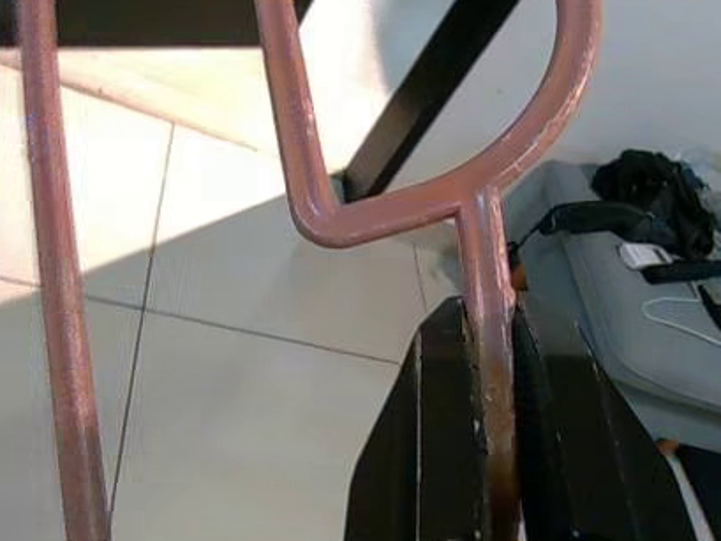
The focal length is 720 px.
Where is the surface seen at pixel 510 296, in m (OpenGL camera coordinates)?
(0.020, -0.003, -0.094)

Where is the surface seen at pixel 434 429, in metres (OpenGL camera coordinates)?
(0.008, -0.016, -0.075)

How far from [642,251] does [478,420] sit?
121.6cm

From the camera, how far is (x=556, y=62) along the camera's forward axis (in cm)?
9.3

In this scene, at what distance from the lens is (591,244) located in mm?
1193

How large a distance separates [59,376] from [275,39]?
5.5 cm

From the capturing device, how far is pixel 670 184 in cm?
120.3

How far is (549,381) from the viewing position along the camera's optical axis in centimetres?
8.0

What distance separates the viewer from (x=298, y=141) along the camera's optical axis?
0.339 feet

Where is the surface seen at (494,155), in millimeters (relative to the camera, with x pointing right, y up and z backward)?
(19, 17, -100)

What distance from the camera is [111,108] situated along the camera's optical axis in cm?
127.9

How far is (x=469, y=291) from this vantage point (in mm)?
94

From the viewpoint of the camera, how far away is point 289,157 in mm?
106

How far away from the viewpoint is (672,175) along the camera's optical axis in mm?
1202

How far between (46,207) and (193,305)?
3.431ft

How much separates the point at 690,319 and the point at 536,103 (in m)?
1.20
